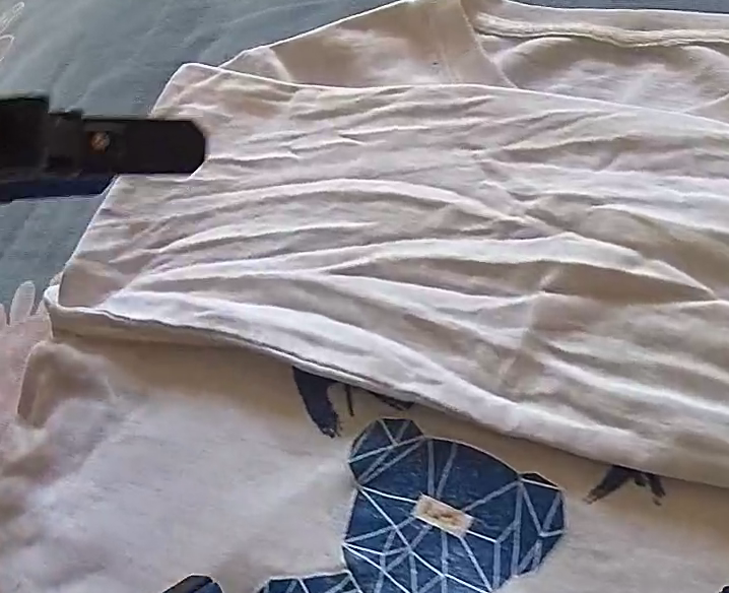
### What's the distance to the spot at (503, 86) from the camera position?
around 28.8 centimetres

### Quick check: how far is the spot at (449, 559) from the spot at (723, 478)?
around 7.6 centimetres

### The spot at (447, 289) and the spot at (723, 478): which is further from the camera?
the spot at (447, 289)

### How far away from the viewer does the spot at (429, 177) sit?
around 27.7 centimetres

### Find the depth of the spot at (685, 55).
around 26.0 centimetres

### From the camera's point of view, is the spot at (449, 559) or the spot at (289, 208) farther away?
the spot at (289, 208)

